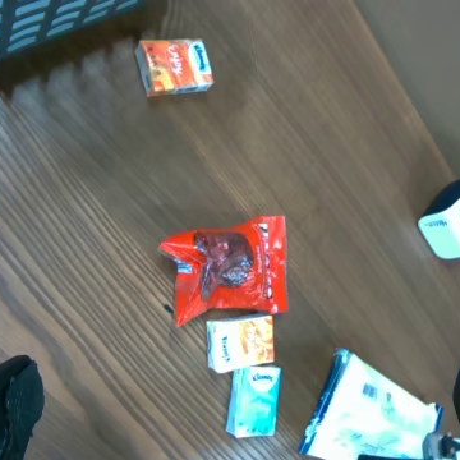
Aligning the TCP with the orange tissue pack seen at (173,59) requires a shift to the left.
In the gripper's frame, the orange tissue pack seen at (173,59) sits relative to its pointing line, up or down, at 1.7 inches up.
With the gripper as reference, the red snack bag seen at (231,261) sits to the left.
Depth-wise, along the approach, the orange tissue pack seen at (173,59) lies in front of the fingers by 15.8 inches.
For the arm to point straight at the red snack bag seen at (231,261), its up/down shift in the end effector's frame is 5.6 inches down.
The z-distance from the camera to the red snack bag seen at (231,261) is 16.8 inches.
